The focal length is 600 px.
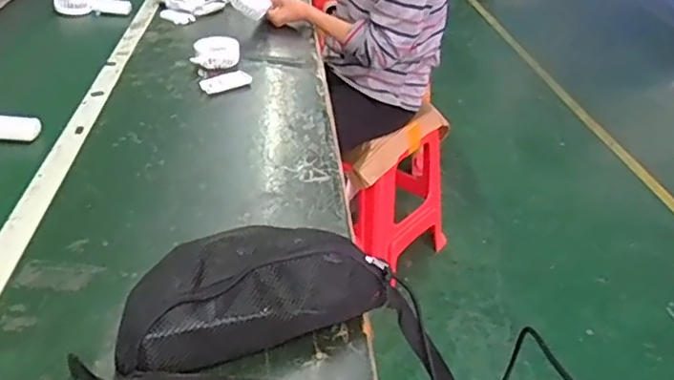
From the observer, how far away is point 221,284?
593mm

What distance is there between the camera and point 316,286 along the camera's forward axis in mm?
614

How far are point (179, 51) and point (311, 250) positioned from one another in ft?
2.71

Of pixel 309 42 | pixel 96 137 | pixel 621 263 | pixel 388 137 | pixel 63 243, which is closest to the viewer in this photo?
pixel 63 243

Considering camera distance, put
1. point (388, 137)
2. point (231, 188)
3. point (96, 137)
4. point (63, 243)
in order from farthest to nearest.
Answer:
point (388, 137) > point (96, 137) > point (231, 188) > point (63, 243)

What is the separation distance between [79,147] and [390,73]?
0.75m

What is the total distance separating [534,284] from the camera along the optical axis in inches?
66.21

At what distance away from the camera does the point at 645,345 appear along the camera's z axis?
1.54 meters

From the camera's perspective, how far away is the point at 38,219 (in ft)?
2.52

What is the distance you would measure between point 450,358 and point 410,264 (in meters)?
0.37

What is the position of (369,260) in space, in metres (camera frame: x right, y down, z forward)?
(0.035, 0.074, 0.637)

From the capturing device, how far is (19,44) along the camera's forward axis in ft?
4.47

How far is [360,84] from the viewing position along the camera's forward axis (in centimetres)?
144.0

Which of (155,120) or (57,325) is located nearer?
(57,325)

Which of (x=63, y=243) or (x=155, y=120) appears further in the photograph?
(x=155, y=120)

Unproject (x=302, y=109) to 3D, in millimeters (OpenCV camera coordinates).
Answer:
(-61, -141, 1050)

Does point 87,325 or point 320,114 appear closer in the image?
point 87,325

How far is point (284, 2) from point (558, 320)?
107.2cm

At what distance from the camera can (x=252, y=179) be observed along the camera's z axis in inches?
34.39

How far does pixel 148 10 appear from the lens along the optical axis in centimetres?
147.6

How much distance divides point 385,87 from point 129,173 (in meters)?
0.74

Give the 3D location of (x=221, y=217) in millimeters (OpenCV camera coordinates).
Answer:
(-151, 35, 782)

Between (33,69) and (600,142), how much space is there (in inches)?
80.96
